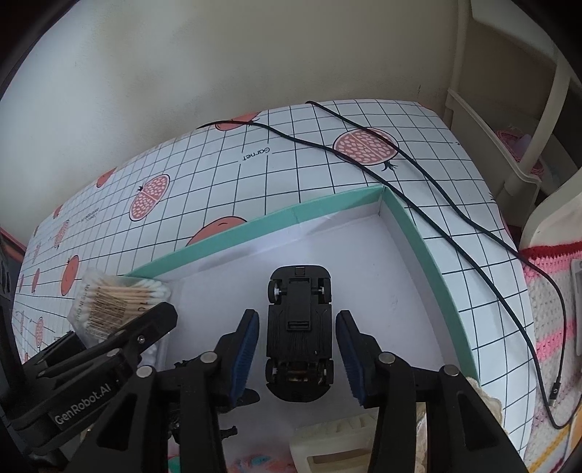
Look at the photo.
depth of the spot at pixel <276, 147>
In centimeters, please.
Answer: 21.6 cm.
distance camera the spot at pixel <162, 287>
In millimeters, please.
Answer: Maybe 150 mm.
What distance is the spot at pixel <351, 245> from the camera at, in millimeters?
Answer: Depth: 152 mm.
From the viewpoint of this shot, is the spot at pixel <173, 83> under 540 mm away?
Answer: Yes
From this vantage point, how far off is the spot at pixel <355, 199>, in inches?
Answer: 5.6 in, roughly.
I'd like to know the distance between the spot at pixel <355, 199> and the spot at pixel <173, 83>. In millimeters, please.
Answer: Estimated: 365 mm.
